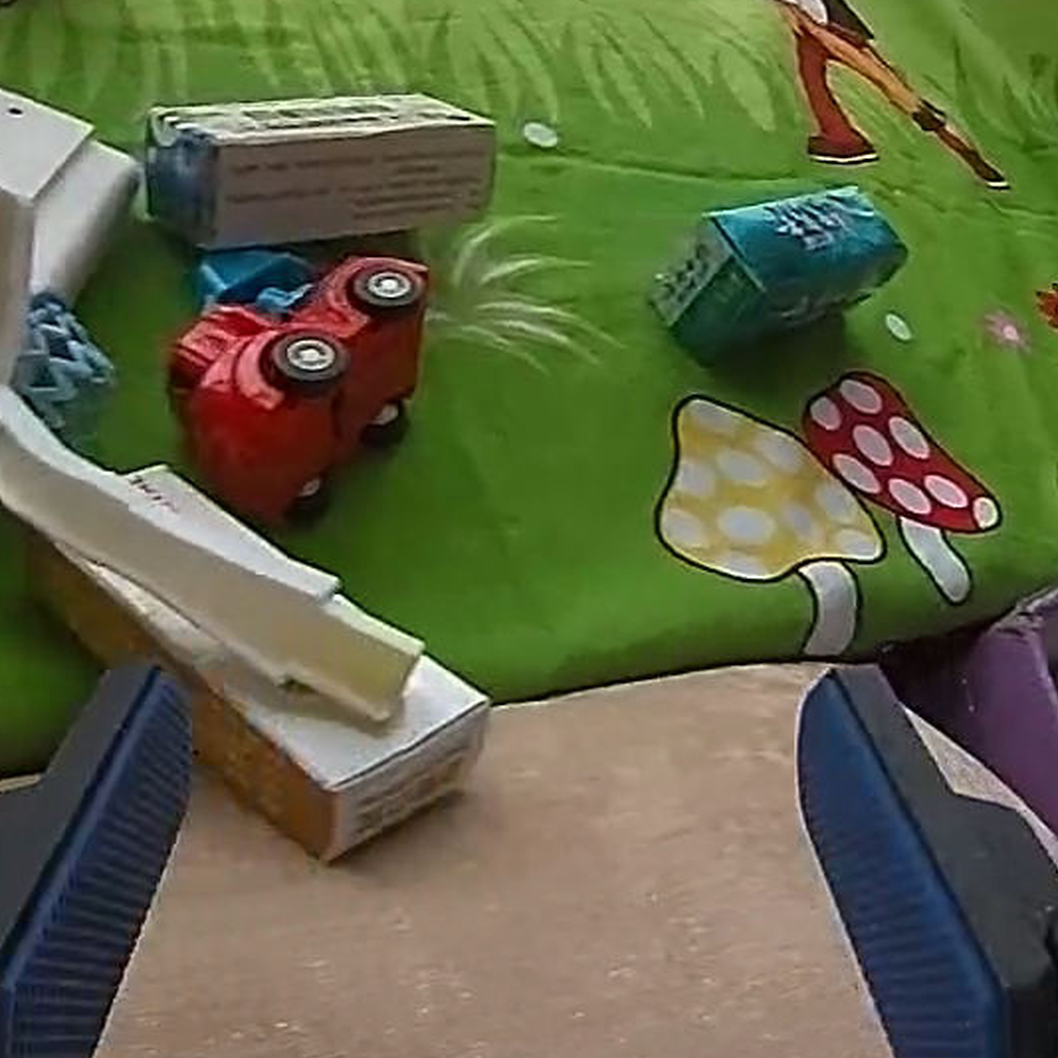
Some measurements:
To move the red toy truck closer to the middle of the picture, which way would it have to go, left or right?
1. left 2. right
2. right
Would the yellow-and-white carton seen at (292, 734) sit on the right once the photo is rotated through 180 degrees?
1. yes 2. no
1. yes
